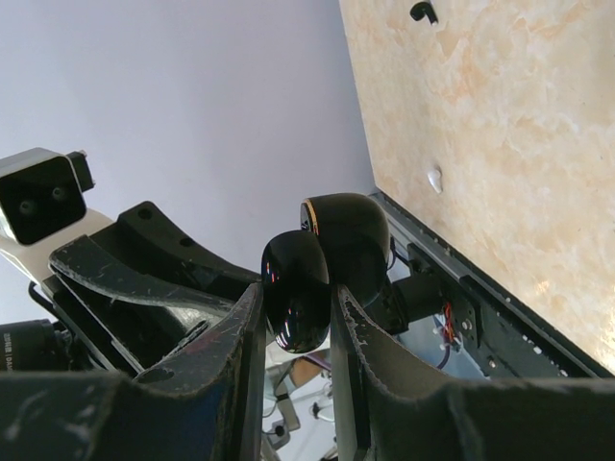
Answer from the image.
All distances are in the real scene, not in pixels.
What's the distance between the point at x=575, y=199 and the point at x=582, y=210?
~0.010 meters.
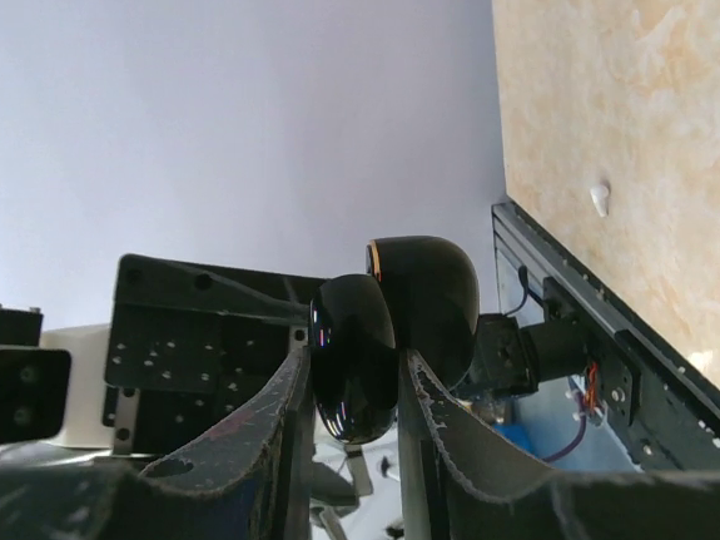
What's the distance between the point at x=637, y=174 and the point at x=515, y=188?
~0.295 meters.
